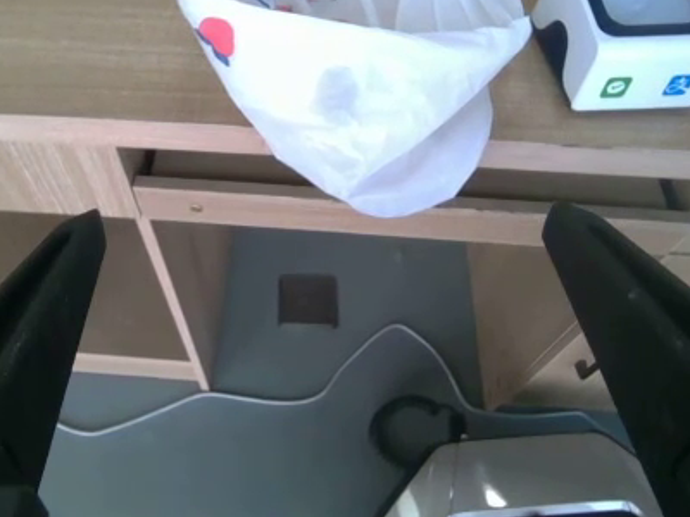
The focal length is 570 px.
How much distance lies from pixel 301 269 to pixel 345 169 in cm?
81.8

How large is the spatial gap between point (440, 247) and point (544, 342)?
43.1 centimetres

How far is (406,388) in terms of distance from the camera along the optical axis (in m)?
1.06

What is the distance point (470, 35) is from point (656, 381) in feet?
1.05

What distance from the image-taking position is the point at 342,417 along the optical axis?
1.01 metres

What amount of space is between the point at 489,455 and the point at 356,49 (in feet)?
2.23

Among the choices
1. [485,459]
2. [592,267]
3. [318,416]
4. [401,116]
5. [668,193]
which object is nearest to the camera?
[592,267]

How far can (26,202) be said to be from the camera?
0.51 meters

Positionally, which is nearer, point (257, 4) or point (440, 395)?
point (257, 4)

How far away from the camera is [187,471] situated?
93.8 centimetres

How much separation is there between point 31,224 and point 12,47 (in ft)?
1.55

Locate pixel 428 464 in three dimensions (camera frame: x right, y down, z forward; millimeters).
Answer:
(117, 305, 861)

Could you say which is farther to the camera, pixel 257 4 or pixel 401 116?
pixel 257 4

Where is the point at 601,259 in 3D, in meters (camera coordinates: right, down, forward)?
(0.048, 0.000, 0.115)

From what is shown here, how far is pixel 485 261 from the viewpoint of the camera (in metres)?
1.08

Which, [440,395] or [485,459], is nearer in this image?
[485,459]

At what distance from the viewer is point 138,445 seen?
950 millimetres

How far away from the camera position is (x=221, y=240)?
3.308 feet

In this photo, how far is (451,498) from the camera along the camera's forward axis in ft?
2.58

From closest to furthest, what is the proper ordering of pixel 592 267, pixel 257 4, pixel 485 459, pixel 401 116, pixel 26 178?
1. pixel 592 267
2. pixel 401 116
3. pixel 257 4
4. pixel 26 178
5. pixel 485 459

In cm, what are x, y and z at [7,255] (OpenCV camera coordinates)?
(-49.8, -0.2, 77.2)

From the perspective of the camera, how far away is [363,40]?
32.5 centimetres

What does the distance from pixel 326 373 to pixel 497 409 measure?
30.5 centimetres
